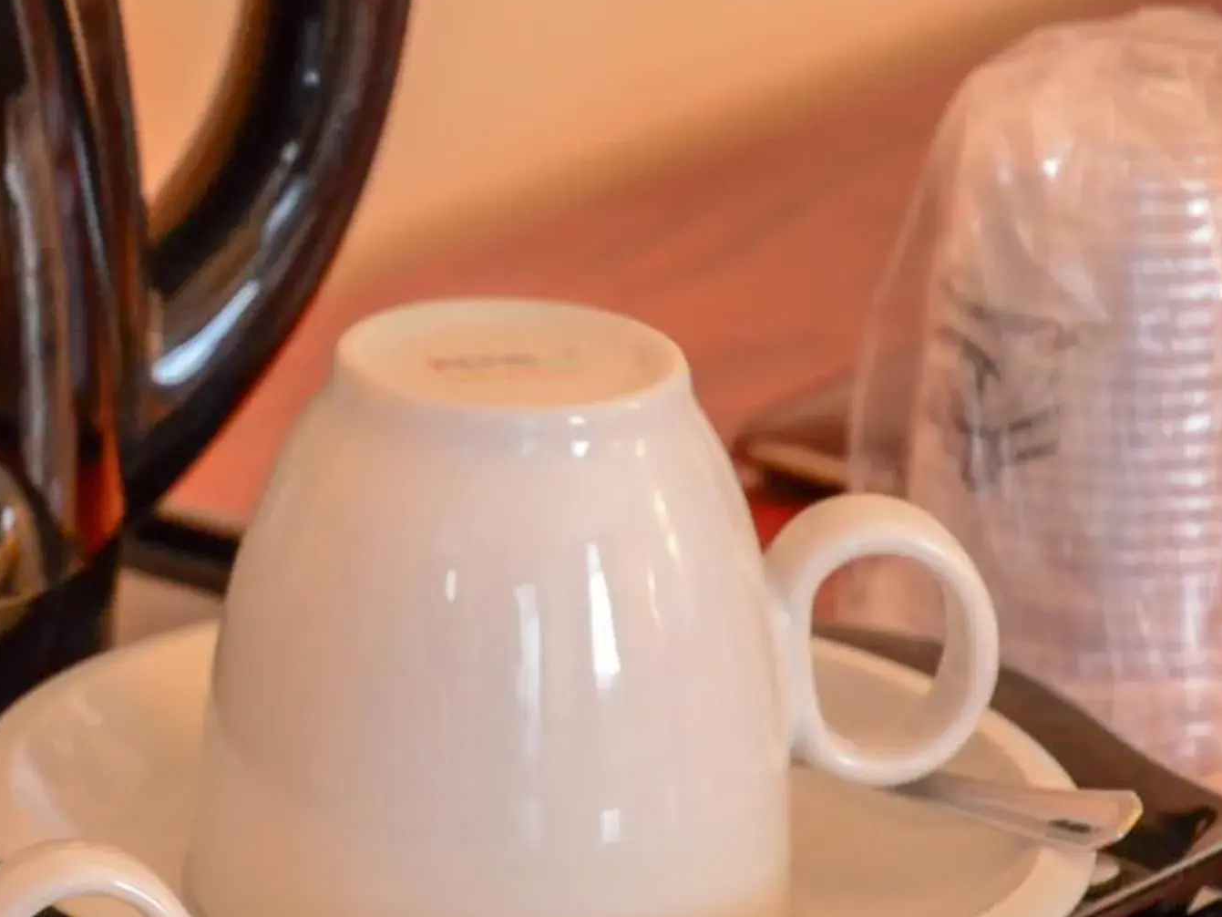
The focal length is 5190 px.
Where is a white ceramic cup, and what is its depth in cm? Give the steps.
Pixel: (530, 662)
Opposite edges: (202, 782), (940, 525)
Apparent span = √((940 − 202)² + (782 − 525)²) = 781 px
Actual span ≈ 10.3 cm
Depth = focal length × actual span / apparent span = 5190 × 10.3 / 781 = 68.4 cm
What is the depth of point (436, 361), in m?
0.704
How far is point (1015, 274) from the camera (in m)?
0.842
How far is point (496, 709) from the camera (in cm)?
68.0
